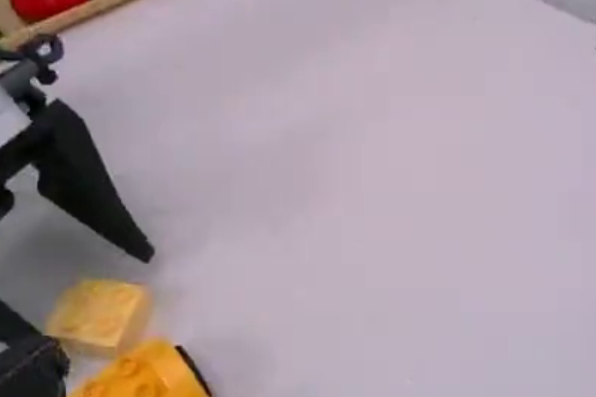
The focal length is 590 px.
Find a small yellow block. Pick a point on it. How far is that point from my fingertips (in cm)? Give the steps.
Where the fingertips would meet: pixel (347, 366), depth ≈ 9.5 cm
Small yellow block: pixel (99, 316), depth ≈ 27.0 cm
Ahead = object depth - fingertip depth = 27.0 - 9.5 = 17.5 cm
Right of the fingertips ≈ -11.3 cm
Down from the fingertips ≈ 4.2 cm
Straight-line distance = √(ahead² + right² + down²) = √(17.5² + (-11.3)² + 4.2²) = 21.3 cm
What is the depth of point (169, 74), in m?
0.430
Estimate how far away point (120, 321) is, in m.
0.268
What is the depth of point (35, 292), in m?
0.304
